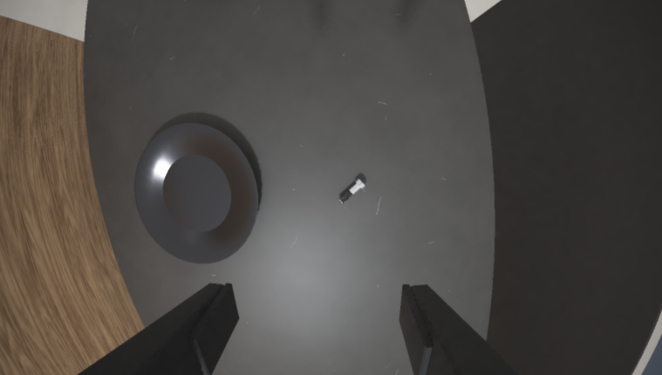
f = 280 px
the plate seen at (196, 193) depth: 31.9 cm
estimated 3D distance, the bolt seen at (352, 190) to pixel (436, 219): 11.4 cm
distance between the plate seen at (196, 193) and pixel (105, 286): 37.0 cm
